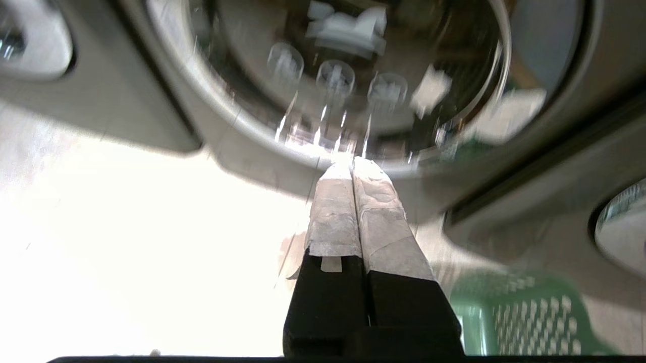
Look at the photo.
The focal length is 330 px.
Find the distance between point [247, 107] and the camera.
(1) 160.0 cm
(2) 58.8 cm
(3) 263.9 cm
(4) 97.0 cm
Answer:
2
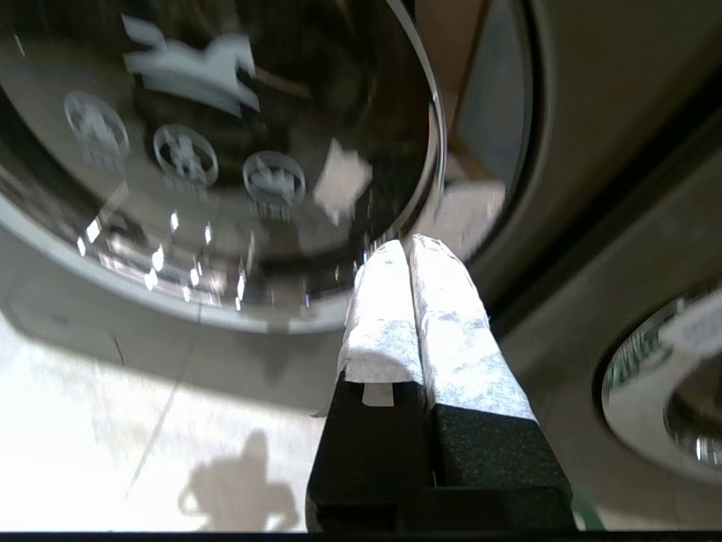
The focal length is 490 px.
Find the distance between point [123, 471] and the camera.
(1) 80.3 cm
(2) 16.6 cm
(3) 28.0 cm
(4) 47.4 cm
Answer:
1
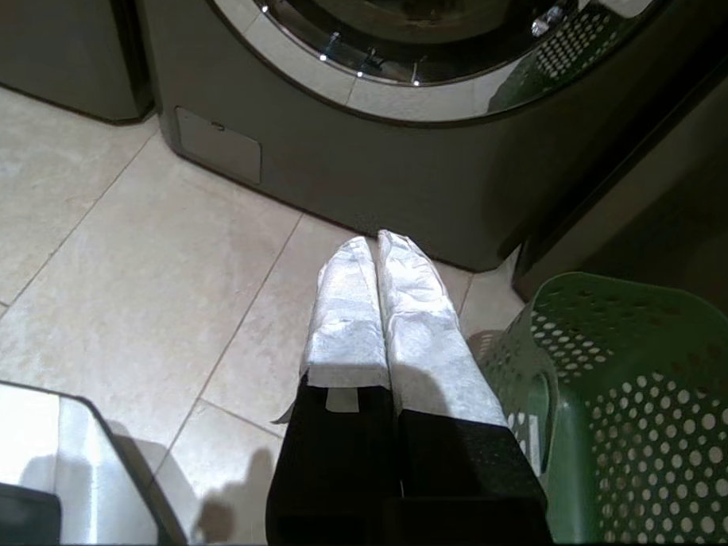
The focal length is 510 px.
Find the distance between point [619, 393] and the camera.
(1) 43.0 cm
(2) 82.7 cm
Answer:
2
